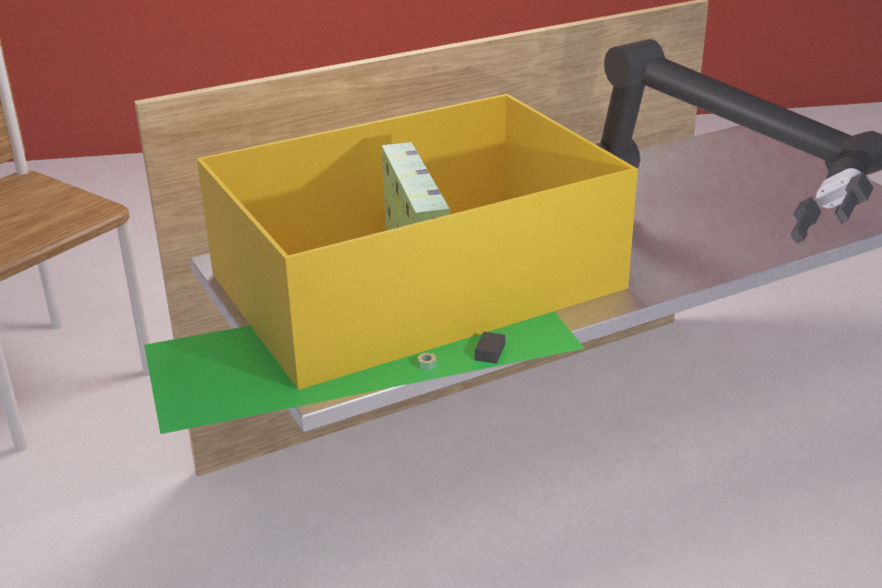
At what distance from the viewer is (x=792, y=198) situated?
2156 mm

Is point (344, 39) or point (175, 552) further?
point (344, 39)

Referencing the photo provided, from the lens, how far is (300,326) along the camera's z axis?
1.574 metres

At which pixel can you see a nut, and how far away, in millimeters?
(426, 361), 1657 millimeters

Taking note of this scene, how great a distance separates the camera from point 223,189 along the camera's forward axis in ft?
5.615

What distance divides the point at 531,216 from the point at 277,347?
17.23 inches

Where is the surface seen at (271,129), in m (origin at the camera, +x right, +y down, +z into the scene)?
(-0.333, -0.324, 2.158)

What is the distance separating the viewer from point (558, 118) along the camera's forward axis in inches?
97.72

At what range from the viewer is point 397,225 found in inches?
72.27

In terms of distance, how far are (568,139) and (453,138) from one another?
24.1 centimetres

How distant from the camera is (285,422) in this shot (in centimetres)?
250.0

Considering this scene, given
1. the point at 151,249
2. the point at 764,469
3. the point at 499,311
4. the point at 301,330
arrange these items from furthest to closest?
1. the point at 151,249
2. the point at 764,469
3. the point at 499,311
4. the point at 301,330

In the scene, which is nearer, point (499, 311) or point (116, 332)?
point (499, 311)

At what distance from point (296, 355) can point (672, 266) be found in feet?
2.340

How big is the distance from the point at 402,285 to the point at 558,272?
0.283 metres

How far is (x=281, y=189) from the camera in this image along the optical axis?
6.268 feet

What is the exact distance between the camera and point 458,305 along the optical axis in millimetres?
1699

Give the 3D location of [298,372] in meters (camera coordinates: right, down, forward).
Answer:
(-0.209, 0.115, 1.608)
